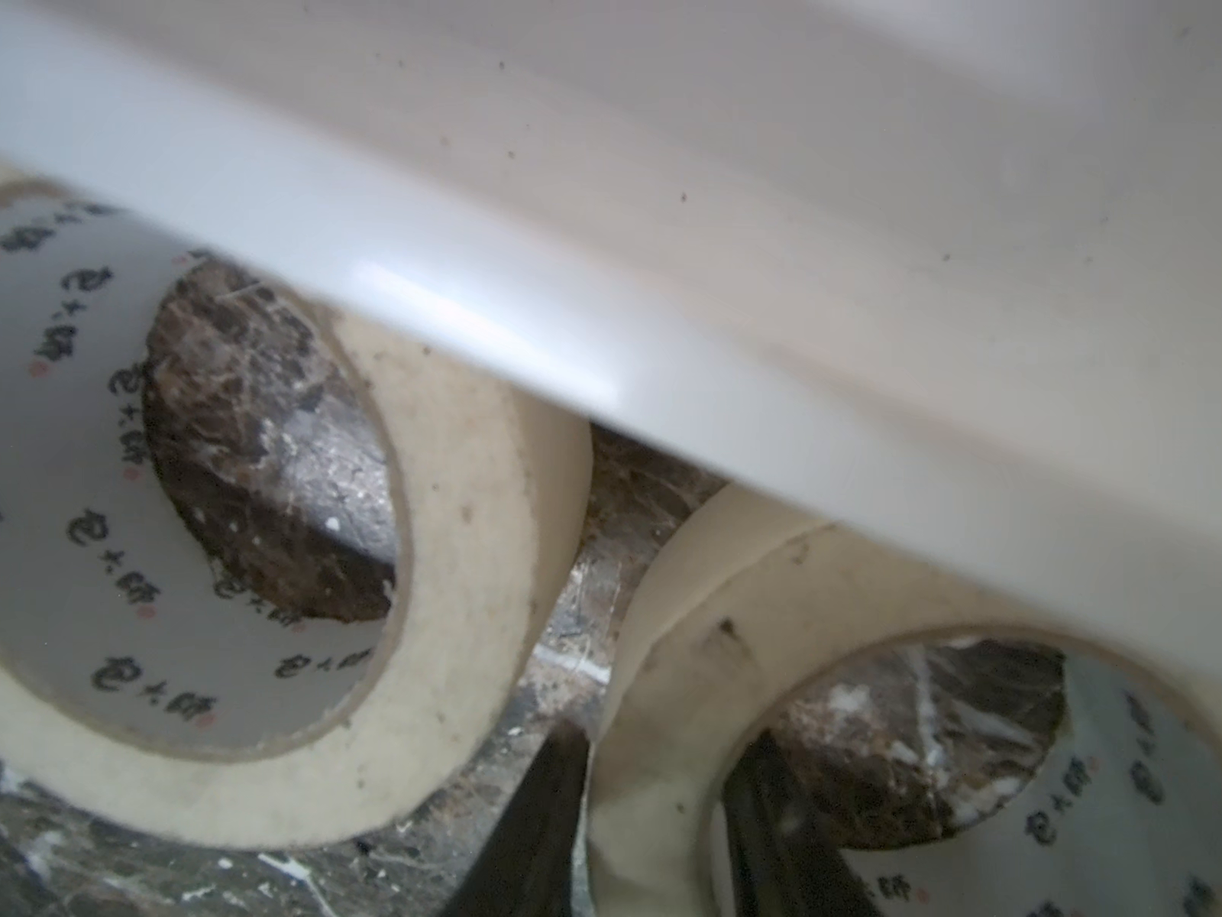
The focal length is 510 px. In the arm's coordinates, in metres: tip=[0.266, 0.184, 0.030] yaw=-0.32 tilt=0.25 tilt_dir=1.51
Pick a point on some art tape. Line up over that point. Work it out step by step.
Art tape: pixel (1196, 804)
Where the gripper would land: (660, 748)
Offset right in the picture ~ 0.084 m
Offset up in the picture ~ 0.005 m, after correcting for the viewing angle (in raw pixels, the point is below the landing spot)
Picture right, in the arm's axes = (cos(yaw), sin(yaw)) = (cos(-0.32), sin(-0.32)) = (0.949, -0.315)
Picture up, in the arm's axes = (-sin(yaw), cos(yaw)) = (0.315, 0.949)
Move = offset right * picture right + offset up * picture up = 0.084 * (0.949, -0.315) + 0.005 * (0.315, 0.949) = (0.081, -0.022) m
Target = tip + move = (0.266, 0.184) + (0.081, -0.022) = (0.347, 0.162) m
Length of the move = sqrt(0.081**2 + (-0.022)**2) = 0.084 m
Lined up before moving (within 0.02 m)? 0.084 >= 0.02, so no
